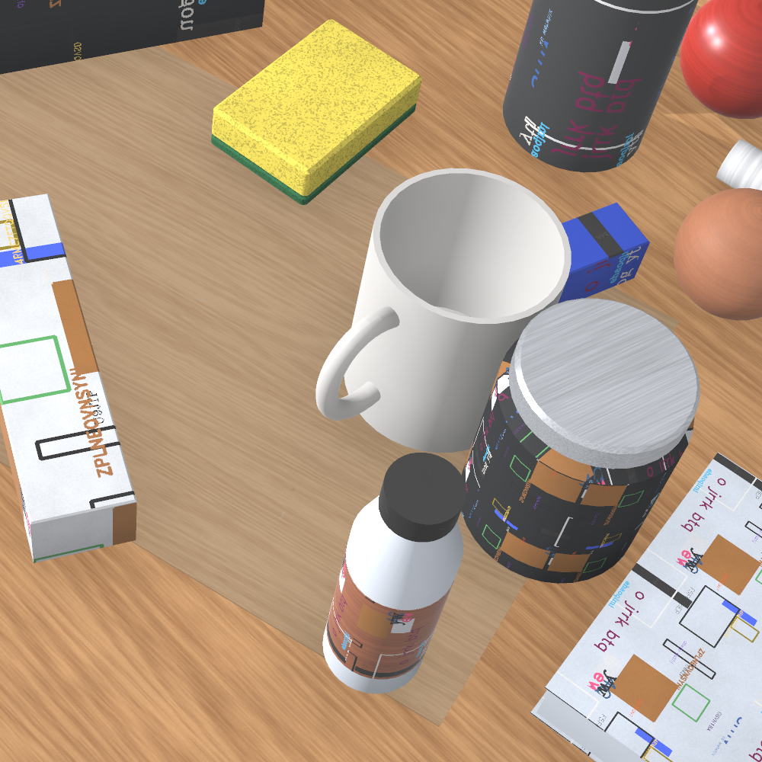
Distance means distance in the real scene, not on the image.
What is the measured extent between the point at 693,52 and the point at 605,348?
0.290 meters

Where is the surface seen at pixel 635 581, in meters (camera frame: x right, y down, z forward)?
(0.110, 0.087, 0.657)

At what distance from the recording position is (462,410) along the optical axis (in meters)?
0.684

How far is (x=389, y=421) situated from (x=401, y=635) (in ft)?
0.447

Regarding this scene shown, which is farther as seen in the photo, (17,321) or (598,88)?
(598,88)

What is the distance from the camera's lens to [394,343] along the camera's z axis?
0.660 metres

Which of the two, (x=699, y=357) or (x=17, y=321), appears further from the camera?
(x=699, y=357)

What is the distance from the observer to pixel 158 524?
66.9 centimetres

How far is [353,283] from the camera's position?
2.503ft

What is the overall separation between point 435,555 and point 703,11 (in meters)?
0.425

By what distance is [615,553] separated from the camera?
66.7 centimetres

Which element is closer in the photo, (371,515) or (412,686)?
(371,515)

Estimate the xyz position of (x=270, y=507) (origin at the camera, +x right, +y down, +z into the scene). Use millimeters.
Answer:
(-50, 57, 682)

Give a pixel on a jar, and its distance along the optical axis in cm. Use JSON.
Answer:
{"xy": [578, 439], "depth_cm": 59.2}

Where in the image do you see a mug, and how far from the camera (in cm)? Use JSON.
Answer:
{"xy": [456, 269], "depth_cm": 73.2}

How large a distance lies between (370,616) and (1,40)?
39.0 centimetres

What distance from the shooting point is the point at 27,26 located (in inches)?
31.12

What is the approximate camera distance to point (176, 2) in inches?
32.24

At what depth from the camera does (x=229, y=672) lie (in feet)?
2.083
